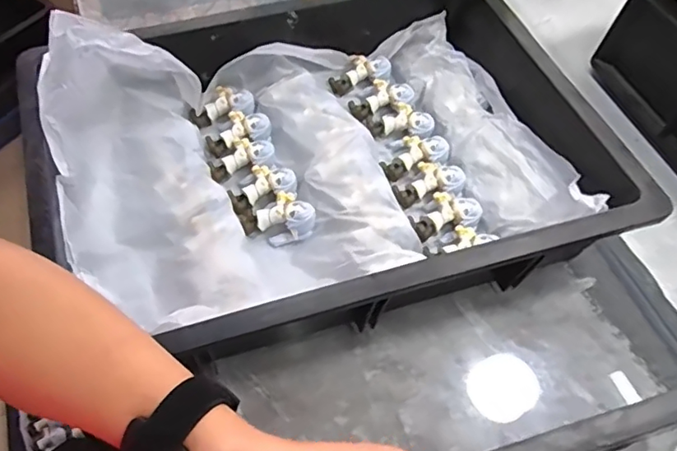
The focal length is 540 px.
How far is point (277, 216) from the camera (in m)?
0.446
